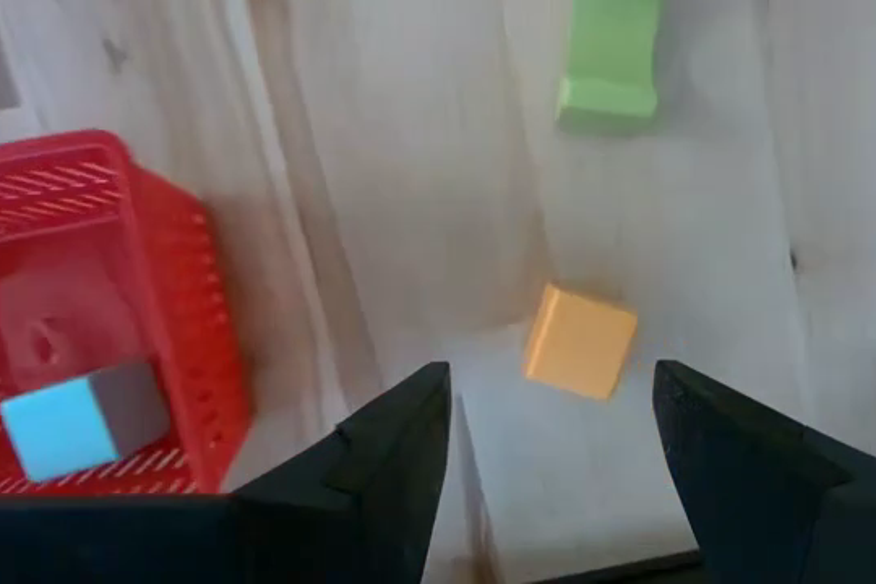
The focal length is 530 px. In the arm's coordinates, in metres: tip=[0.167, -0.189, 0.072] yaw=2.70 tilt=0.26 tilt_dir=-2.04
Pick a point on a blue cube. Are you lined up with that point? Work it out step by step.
Blue cube: pixel (80, 422)
Where the gripper would land: (541, 334)
Error right in the image ~ -0.152 m
Error up in the image ~ -0.027 m
Image right, in the arm's axes = (cos(yaw), sin(yaw)) = (cos(2.70), sin(2.70)) = (-0.904, 0.427)
Image up, in the arm's axes = (-sin(yaw), cos(yaw)) = (-0.427, -0.904)
Move = error right * image right + error up * image up = -0.152 * (-0.904, 0.427) + (-0.027) * (-0.427, -0.904) = (0.149, -0.040) m
Goal = tip + move = (0.167, -0.189) + (0.149, -0.040) = (0.316, -0.229) m
Length of the move = sqrt(0.149**2 + (-0.040)**2) = 0.154 m
Lined up (within 0.02 m)? 0.154 >= 0.02, so no
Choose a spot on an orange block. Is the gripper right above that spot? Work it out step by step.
Orange block: pixel (581, 334)
Where the gripper would land: (541, 334)
Error right in the image ~ 0.014 m
Error up in the image ~ 0.000 m
Image right, in the arm's axes = (cos(yaw), sin(yaw)) = (cos(2.70), sin(2.70)) = (-0.904, 0.427)
Image up, in the arm's axes = (-sin(yaw), cos(yaw)) = (-0.427, -0.904)
Move = error right * image right + error up * image up = 0.014 * (-0.904, 0.427) + 0.000 * (-0.427, -0.904) = (-0.013, 0.006) m
Goal = tip + move = (0.167, -0.189) + (-0.013, 0.006) = (0.154, -0.183) m
Length of the move = sqrt((-0.013)**2 + 0.006**2) = 0.014 m
Lined up (within 0.02 m)? 0.014 < 0.02, so yes
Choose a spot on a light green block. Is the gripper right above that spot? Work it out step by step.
Light green block: pixel (607, 90)
Where the gripper would land: (541, 334)
Error right in the image ~ 0.022 m
Error up in the image ~ 0.080 m
Image right, in the arm's axes = (cos(yaw), sin(yaw)) = (cos(2.70), sin(2.70)) = (-0.904, 0.427)
Image up, in the arm's axes = (-sin(yaw), cos(yaw)) = (-0.427, -0.904)
Move = error right * image right + error up * image up = 0.022 * (-0.904, 0.427) + 0.080 * (-0.427, -0.904) = (-0.054, -0.063) m
Goal = tip + move = (0.167, -0.189) + (-0.054, -0.063) = (0.113, -0.252) m
Length of the move = sqrt((-0.054)**2 + (-0.063)**2) = 0.083 m
Lined up (within 0.02 m)? 0.083 >= 0.02, so no
